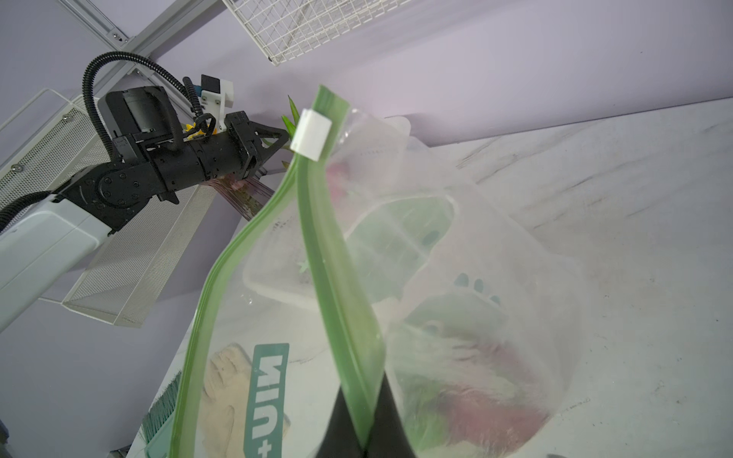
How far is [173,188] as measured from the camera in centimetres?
33.3

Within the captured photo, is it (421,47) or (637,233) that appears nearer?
(637,233)

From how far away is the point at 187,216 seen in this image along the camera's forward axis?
55.6cm

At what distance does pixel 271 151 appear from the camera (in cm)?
41.6

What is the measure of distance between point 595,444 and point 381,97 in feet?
1.801

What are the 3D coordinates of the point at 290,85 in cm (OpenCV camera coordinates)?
(-15.4, -27.9, 55.3)

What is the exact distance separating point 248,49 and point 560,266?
2.094 ft

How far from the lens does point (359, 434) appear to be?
0.063 metres

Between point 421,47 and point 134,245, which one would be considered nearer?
point 421,47

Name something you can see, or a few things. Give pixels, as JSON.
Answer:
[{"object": "clear zip-top bag", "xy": [495, 246]}]

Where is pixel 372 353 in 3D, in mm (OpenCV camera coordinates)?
(3, 41, 88)

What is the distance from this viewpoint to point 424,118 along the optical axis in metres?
0.528

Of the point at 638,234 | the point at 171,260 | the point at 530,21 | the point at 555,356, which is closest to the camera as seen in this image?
the point at 555,356

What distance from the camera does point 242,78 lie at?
0.572 meters

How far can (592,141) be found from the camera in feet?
1.323

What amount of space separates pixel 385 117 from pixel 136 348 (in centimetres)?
75.2

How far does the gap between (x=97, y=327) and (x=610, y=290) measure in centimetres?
90.0

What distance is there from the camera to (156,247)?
1.921 feet
